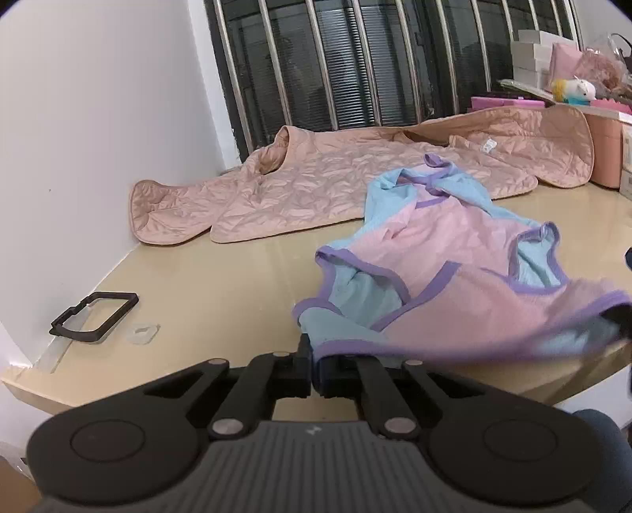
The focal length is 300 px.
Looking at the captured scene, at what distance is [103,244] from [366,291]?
426mm

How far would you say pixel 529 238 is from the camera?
0.778ft

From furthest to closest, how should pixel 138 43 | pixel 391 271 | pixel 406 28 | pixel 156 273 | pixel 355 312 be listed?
pixel 406 28 > pixel 138 43 > pixel 156 273 > pixel 391 271 > pixel 355 312

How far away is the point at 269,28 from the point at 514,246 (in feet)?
2.795

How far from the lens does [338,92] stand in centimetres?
78.1

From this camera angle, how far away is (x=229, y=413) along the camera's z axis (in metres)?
0.064

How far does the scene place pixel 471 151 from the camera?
1.726ft

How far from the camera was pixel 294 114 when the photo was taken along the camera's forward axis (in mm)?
813

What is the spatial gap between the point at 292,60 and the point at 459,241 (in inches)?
30.76

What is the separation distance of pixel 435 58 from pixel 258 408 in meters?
1.067

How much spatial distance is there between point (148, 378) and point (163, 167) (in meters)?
0.563

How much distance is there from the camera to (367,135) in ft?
2.604

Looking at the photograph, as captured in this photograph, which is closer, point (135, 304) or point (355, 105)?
point (135, 304)

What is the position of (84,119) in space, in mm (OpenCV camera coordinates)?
(-384, -248, 331)

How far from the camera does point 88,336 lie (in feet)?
0.770

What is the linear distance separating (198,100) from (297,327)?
88.3 centimetres

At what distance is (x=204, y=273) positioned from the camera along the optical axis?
33.0 cm

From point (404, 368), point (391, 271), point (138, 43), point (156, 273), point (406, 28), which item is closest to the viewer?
point (404, 368)

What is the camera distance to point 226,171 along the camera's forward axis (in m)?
0.955

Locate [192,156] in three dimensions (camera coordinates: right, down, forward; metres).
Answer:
(-0.345, -0.315, 0.741)

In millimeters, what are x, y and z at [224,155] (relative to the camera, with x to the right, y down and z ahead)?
(-317, -397, 954)

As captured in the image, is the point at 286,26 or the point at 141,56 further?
the point at 286,26

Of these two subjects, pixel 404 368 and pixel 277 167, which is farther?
pixel 277 167
